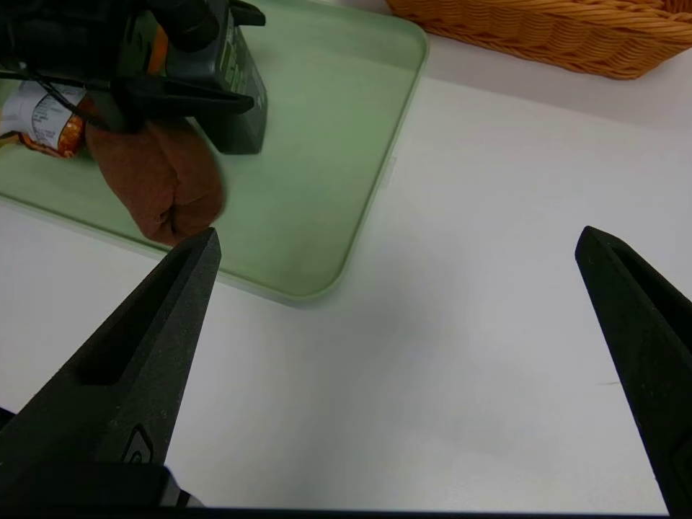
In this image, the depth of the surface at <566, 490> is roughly 28.8 cm.
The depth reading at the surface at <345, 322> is 33.8 cm.
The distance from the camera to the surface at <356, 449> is 31.0 cm.
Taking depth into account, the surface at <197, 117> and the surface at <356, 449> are 25.6 cm apart.
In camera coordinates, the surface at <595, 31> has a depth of 32.8 cm.
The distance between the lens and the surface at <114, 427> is 6.7 cm.
